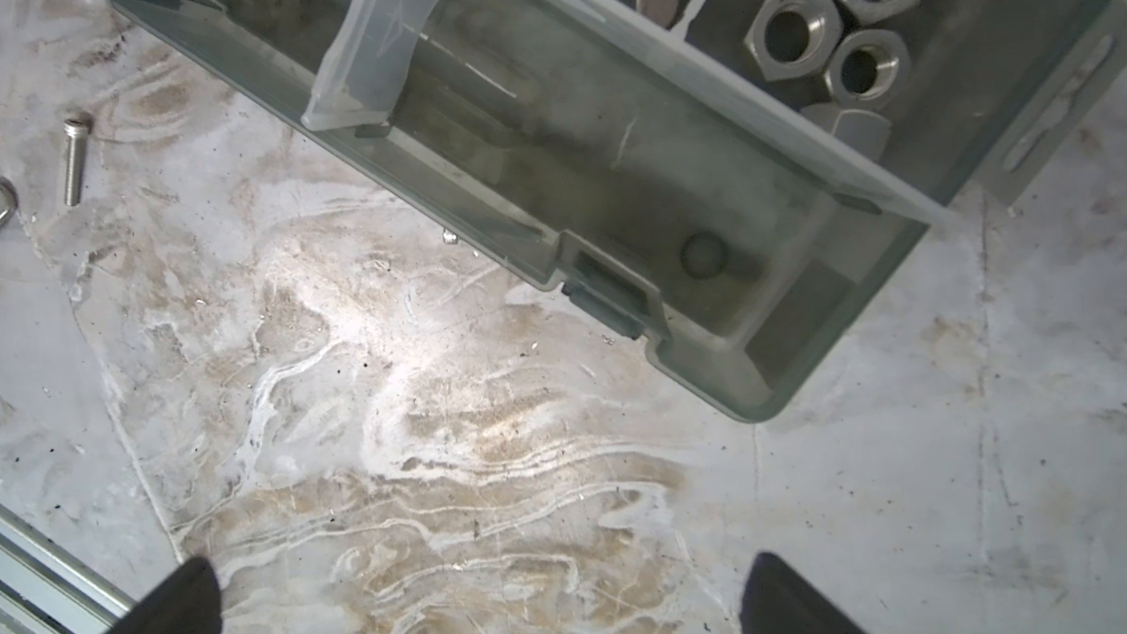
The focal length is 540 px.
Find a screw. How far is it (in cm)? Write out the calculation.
Position in the image: (74, 125)
Opposite edges: (77, 118), (77, 204)
Size in pixels = 204 - 118 = 86 px
Physical size ~ 3.5 cm
Distance from the camera = focal length * physical size / size in pixels = 540 * 3.5 / 86 = 22.0 cm
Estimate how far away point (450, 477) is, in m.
0.23
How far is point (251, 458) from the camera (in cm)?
24.9
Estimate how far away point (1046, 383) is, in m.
0.17
